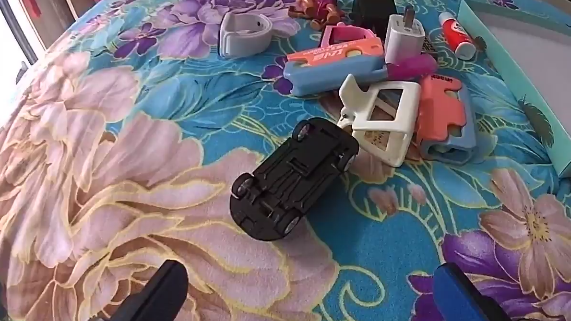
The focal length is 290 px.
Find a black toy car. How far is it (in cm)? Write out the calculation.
Location: (268, 201)
Endpoints: (268, 156), (316, 200)
Span in pixels = √((316 − 268)² + (200 − 156)²) = 65 px
Actual span ≈ 3.4 cm
Distance from the camera = focal length × actual span ÷ span in pixels = 290 × 3.4 ÷ 65 = 15.2 cm
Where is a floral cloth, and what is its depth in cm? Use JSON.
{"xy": [114, 160], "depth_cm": 17.8}
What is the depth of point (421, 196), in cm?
15.9
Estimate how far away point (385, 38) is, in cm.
24.5
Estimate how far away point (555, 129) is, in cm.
15.8
